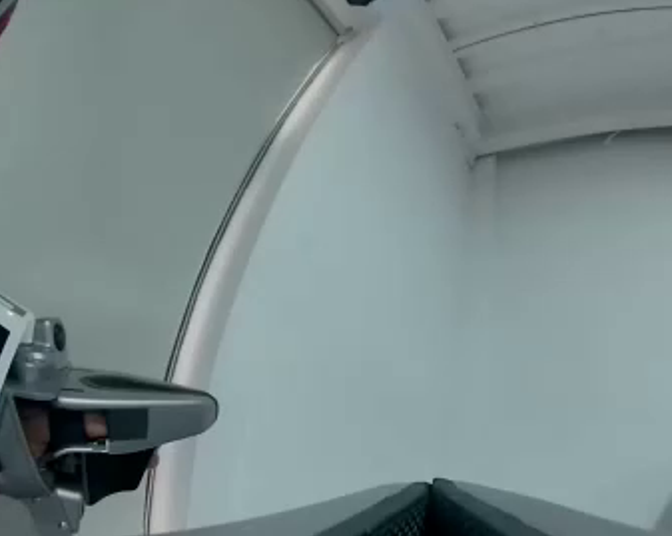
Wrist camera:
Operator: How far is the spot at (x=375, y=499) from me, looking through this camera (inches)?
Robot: About 3.1 in.
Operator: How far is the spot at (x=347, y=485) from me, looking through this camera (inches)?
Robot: About 33.5 in.
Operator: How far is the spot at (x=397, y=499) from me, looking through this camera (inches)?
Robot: About 3.0 in.
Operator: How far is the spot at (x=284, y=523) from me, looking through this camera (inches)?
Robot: About 2.7 in.
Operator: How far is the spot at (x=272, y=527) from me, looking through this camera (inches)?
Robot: About 2.6 in.
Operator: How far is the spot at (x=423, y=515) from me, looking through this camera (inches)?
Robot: About 3.0 in.
